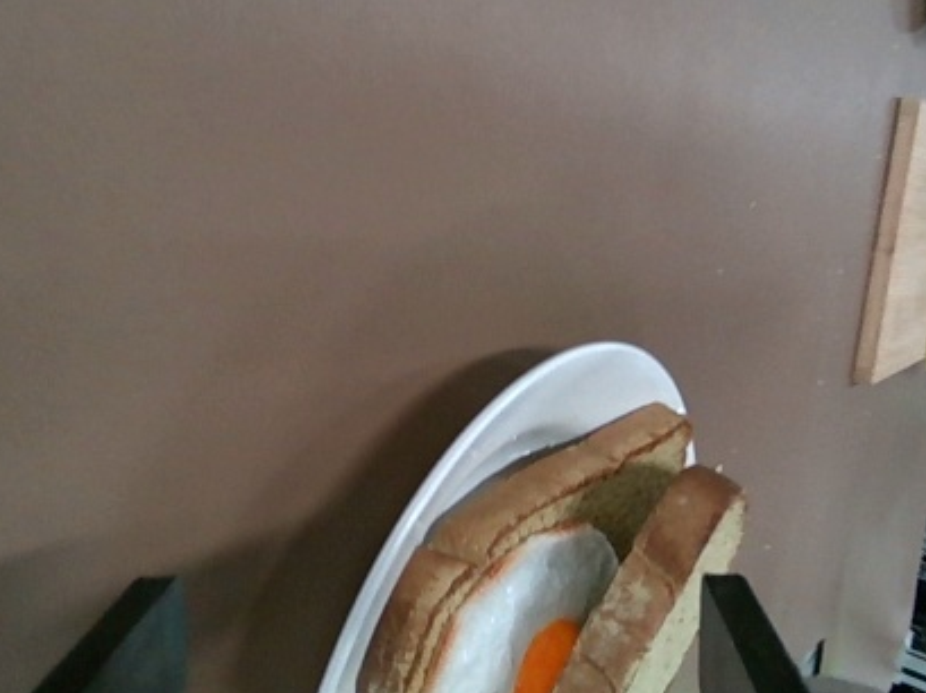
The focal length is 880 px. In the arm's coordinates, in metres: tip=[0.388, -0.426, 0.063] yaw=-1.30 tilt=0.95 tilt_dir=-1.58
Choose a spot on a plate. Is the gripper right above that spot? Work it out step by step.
Plate: pixel (515, 456)
Spot straight below the gripper: (212, 476)
Error right in the image ≈ 0.104 m
Error up in the image ≈ -0.041 m (measured parallel to the ground, though from here the point appears above the landing spot)
Image right, in the arm's axes = (cos(yaw), sin(yaw)) = (cos(-1.30), sin(-1.30)) = (0.267, -0.964)
Image up, in the arm's axes = (-sin(yaw), cos(yaw)) = (0.964, 0.267)
Move = error right * image right + error up * image up = 0.104 * (0.267, -0.964) + (-0.041) * (0.964, 0.267) = (-0.012, -0.111) m
New position = tip + move = (0.388, -0.426) + (-0.012, -0.111) = (0.376, -0.537) m
Distance to move = sqrt((-0.012)^2 + (-0.111)^2) = 0.112 m
Lined up (within 0.02 m)? 0.112 >= 0.02, so no
